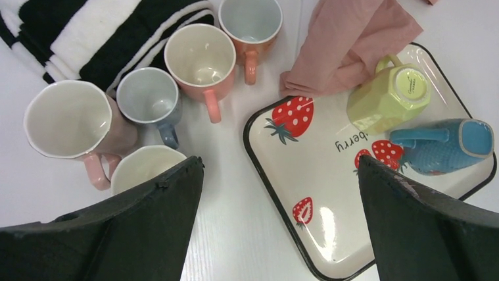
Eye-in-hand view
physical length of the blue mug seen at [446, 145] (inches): 5
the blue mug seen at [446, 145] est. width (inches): 3
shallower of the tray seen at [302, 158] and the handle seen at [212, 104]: handle
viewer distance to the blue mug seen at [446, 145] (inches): 15
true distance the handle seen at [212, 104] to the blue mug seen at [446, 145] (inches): 12
